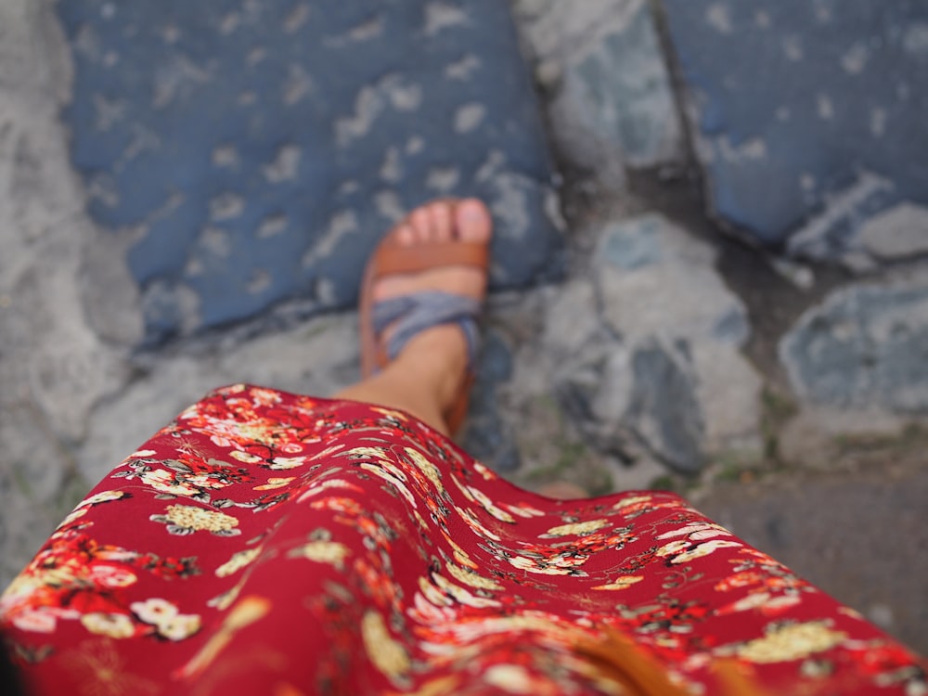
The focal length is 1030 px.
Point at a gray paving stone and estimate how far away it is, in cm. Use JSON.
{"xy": [675, 344], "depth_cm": 81.5}
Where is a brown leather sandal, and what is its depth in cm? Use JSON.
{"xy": [419, 307], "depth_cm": 86.5}
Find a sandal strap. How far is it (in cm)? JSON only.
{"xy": [429, 257], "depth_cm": 84.9}
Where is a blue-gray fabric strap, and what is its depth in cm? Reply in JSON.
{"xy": [426, 318], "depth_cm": 85.1}
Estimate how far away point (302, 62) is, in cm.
82.3
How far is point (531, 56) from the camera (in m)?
0.84
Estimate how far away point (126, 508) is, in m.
0.54
